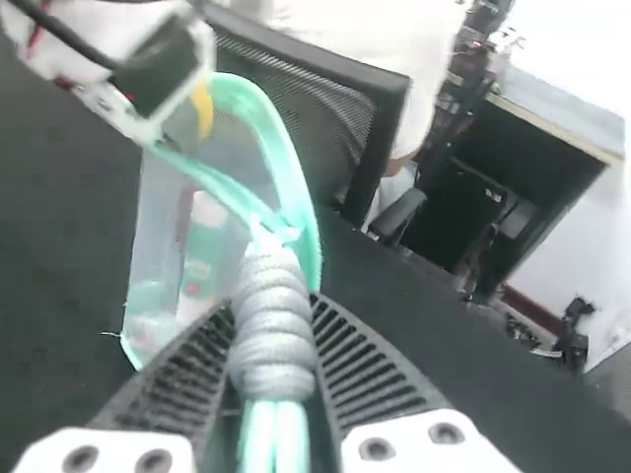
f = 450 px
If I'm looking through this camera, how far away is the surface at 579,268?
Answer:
roughly 1.634 m
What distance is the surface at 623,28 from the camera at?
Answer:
roughly 1.512 m
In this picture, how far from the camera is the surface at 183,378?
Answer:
roughly 0.093 m
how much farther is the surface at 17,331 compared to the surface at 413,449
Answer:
roughly 0.235 m
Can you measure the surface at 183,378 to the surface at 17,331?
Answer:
roughly 0.279 m
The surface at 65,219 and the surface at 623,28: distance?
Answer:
roughly 1.832 m
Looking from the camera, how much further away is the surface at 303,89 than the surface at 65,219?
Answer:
roughly 0.145 m
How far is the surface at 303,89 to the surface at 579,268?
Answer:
roughly 1.500 m
